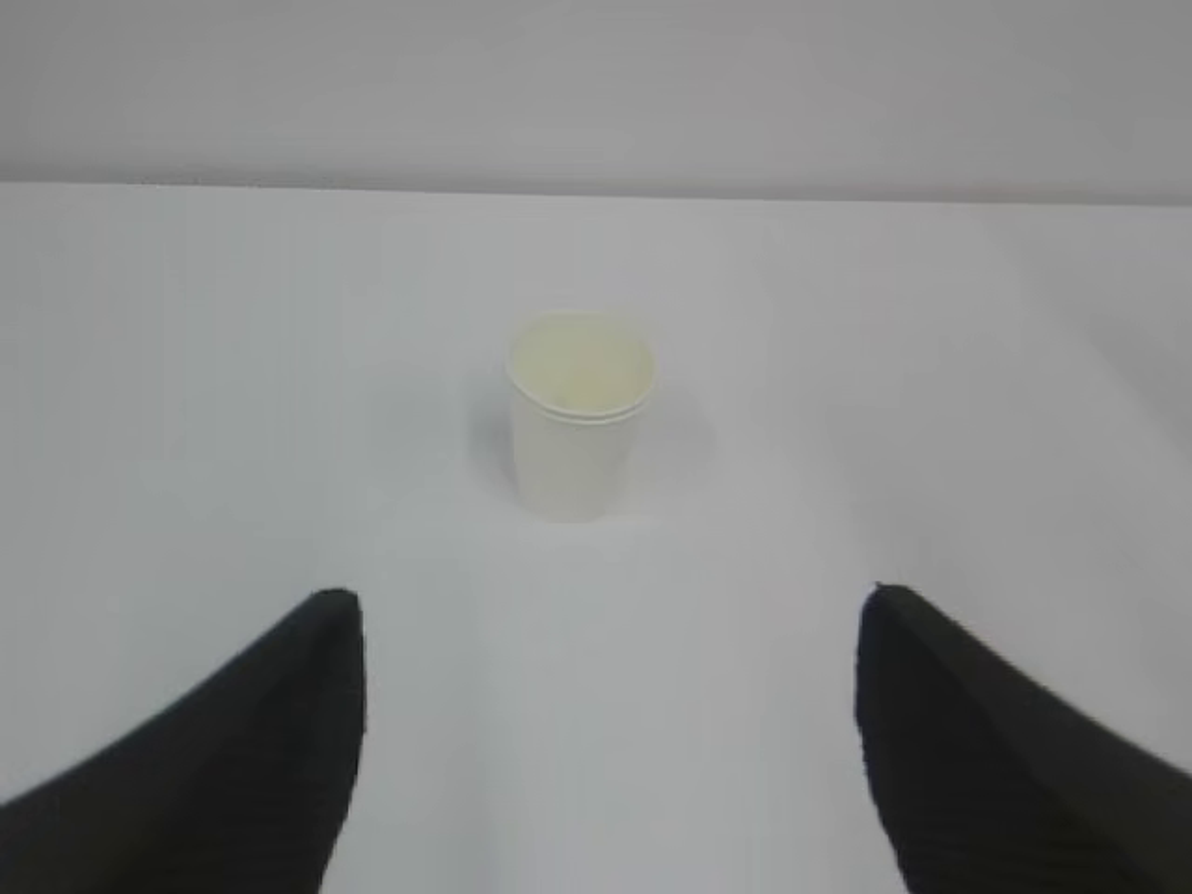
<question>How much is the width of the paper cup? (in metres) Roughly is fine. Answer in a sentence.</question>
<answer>The paper cup is approximately 0.06 m in width.</answer>
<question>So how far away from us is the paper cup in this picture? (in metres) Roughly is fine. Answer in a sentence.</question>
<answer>From the viewpoint of this photo, the paper cup is 0.46 m away.</answer>
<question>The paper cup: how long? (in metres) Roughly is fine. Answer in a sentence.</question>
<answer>The object referred to as the paper cup is roughly 0.10 m long.</answer>
